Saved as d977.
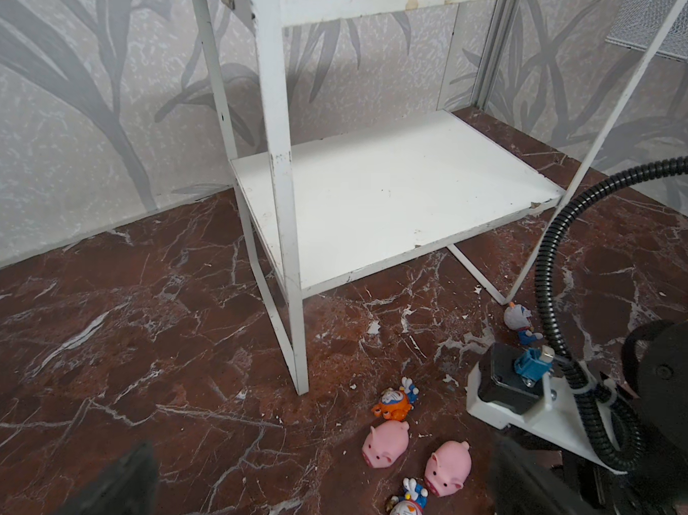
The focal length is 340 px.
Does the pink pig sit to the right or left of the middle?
Right.
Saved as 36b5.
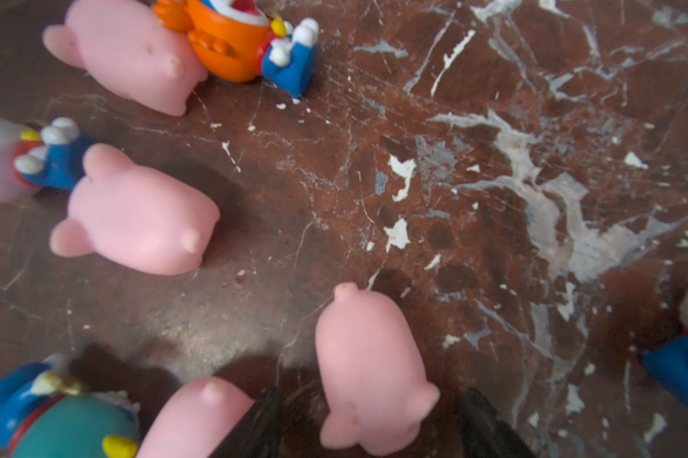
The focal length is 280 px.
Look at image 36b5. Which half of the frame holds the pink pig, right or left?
Left.
